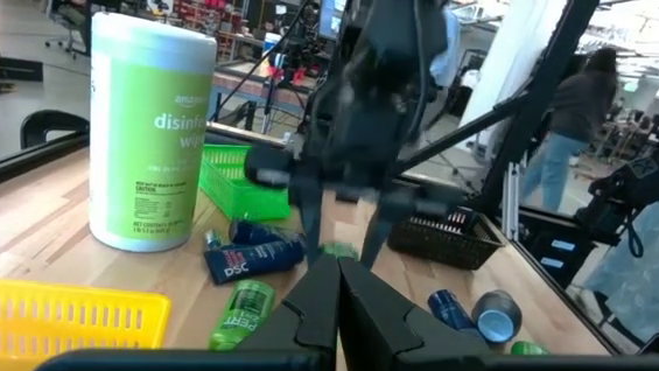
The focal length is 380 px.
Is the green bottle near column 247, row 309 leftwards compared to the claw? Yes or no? yes
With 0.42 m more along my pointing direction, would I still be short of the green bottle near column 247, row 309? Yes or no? no
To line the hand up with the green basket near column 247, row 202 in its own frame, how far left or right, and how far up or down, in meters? You'd move 0.080 m to the left and 0.099 m down.
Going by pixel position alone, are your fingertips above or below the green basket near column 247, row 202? The fingertips appear below the green basket near column 247, row 202 in the frame.
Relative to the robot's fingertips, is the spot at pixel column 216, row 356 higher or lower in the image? In the image, the spot at pixel column 216, row 356 appears lower than the robot's fingertips.
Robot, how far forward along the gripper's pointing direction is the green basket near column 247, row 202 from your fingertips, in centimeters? 37.1 cm ahead.
